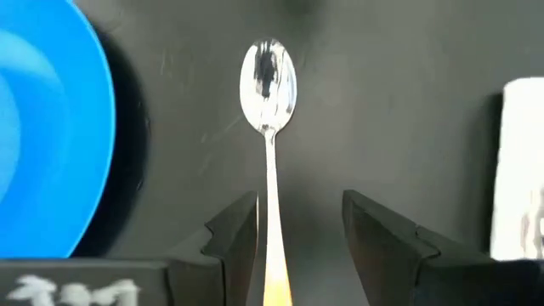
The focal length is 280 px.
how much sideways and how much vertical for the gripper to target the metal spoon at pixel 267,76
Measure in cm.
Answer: 1.4 cm left / 4.3 cm up
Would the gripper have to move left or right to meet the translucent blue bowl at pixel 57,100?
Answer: left
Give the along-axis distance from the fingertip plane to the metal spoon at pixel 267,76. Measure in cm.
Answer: 6.6 cm
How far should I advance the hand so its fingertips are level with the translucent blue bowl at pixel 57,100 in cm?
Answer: 8.1 cm
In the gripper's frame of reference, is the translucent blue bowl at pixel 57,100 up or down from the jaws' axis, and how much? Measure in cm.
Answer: 2.6 cm up
